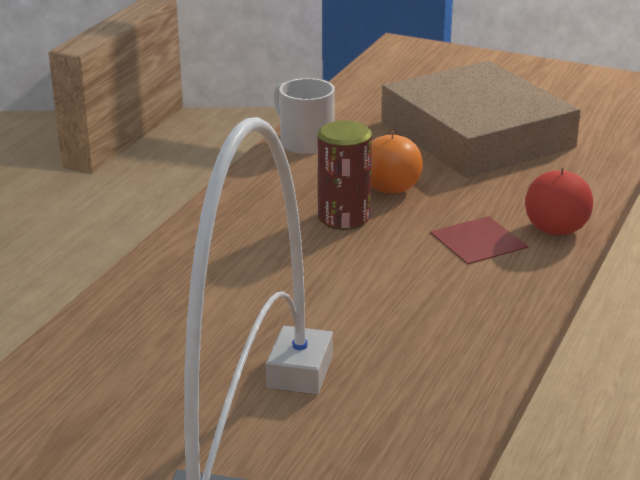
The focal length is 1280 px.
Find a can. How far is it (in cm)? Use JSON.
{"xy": [344, 174], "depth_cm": 154.5}
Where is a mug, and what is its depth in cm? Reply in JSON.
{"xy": [303, 112], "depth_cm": 174.6}
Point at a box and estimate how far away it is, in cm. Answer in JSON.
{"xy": [479, 117], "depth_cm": 174.0}
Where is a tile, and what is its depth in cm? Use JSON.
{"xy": [478, 240], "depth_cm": 155.8}
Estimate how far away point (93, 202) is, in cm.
357.0
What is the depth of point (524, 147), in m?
1.740
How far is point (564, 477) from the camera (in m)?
2.545
